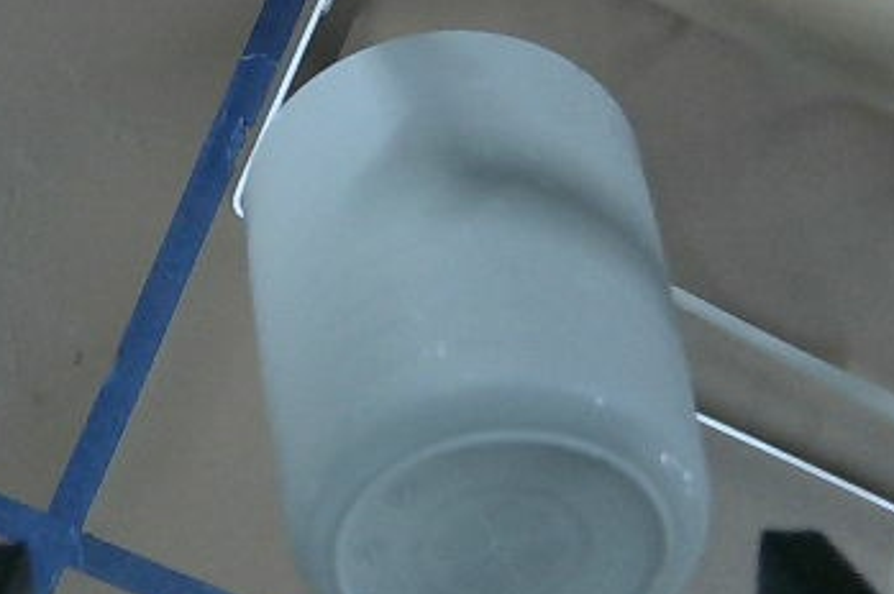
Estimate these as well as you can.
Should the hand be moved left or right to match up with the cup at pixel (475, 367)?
right
